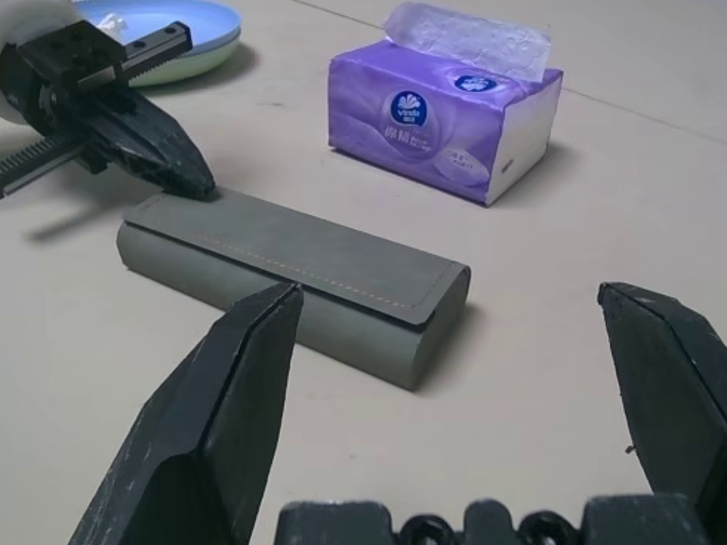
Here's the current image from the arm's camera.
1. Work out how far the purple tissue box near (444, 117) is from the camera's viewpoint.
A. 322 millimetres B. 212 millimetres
A
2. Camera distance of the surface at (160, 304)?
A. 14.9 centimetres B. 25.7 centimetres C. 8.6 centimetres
B
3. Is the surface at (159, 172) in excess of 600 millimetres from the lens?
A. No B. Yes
A
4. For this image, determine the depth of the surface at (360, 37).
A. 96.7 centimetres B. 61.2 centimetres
B
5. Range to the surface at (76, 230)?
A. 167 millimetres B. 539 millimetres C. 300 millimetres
C
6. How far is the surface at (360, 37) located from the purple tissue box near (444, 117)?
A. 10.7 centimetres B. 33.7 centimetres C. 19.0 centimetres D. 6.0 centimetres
B
